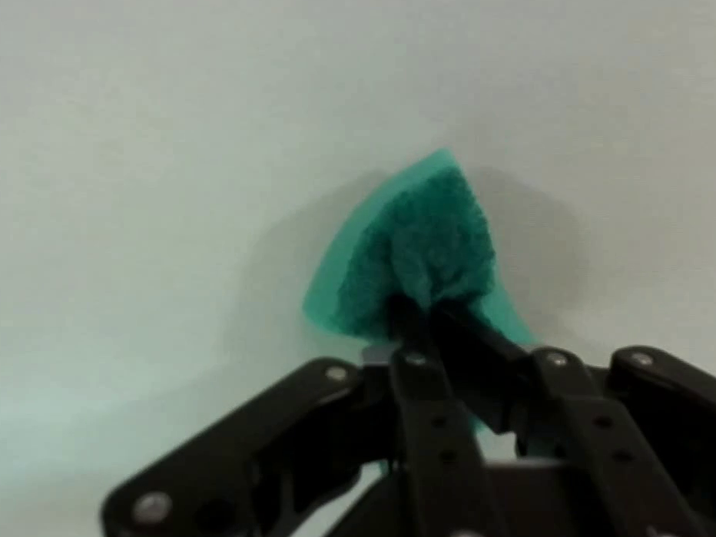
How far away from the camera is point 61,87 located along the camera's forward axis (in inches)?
6.18

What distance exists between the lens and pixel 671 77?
0.18 m

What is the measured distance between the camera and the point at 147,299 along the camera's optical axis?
0.17 metres

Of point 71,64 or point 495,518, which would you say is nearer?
point 495,518

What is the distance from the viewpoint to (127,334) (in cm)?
17.2

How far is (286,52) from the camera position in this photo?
163mm

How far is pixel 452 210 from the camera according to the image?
16.7cm

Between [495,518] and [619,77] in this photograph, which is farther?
[619,77]

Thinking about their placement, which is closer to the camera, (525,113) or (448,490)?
(448,490)

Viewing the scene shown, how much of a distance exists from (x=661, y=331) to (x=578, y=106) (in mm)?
79

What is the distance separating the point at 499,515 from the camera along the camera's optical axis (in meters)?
0.08

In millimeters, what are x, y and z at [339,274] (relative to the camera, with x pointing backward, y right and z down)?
(-172, -6, 2)

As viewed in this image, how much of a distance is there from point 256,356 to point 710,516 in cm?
12.1

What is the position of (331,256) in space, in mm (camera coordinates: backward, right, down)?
(-171, -8, -4)

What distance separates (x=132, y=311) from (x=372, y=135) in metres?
0.09

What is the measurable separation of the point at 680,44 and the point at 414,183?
0.09 m

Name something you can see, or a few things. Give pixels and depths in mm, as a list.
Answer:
- counter (60, 187): 162 mm
- sponge (432, 233): 167 mm

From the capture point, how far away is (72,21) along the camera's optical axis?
15.4 cm
